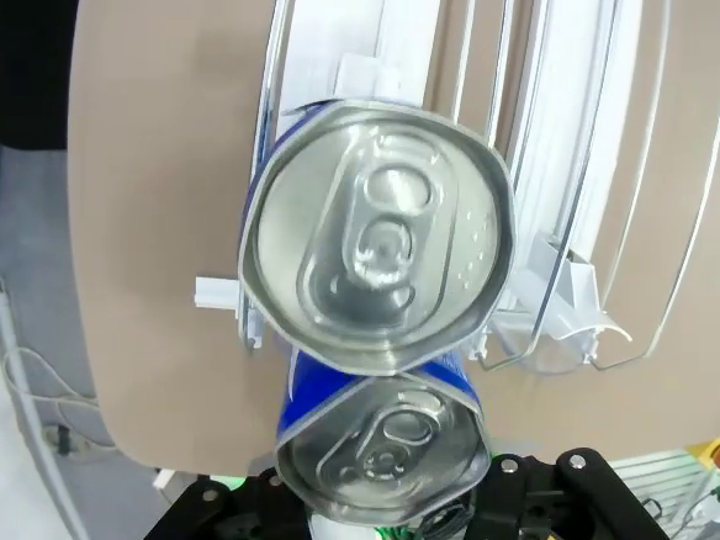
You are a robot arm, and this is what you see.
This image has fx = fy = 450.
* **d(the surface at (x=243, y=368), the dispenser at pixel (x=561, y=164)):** 21.0 cm
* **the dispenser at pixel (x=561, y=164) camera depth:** 21.6 cm
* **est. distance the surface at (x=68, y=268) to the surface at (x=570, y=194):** 132.8 cm
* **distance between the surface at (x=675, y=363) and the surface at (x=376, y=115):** 34.9 cm
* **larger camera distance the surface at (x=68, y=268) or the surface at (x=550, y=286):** the surface at (x=68, y=268)
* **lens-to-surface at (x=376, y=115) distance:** 6.9 cm
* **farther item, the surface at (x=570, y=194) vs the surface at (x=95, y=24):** the surface at (x=570, y=194)
